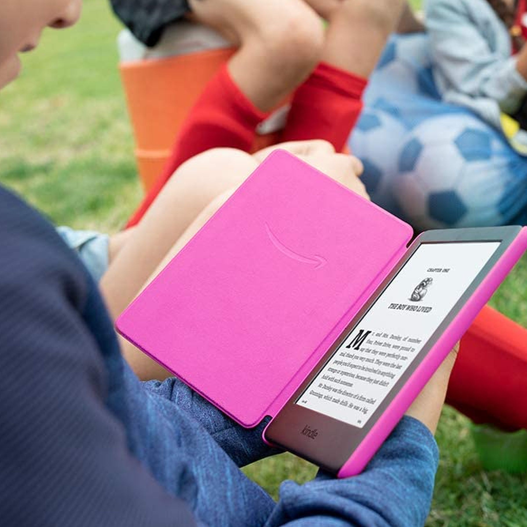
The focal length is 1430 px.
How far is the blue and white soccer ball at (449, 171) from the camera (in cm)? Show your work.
Endpoints: (392, 182), (523, 182)
Physical size ≈ 12.6 cm
Size in pixels = 523 - 392 = 131 px
Distance = focal length × physical size / size in pixels = 1430 × 12.6 / 131 = 137.5 cm
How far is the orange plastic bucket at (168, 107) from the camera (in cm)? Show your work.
Endpoints: (145, 60), (145, 194)
Physical size ≈ 13.3 cm
Size in pixels = 194 - 60 = 134 px
Distance = focal length × physical size / size in pixels = 1430 × 13.3 / 134 = 141.9 cm
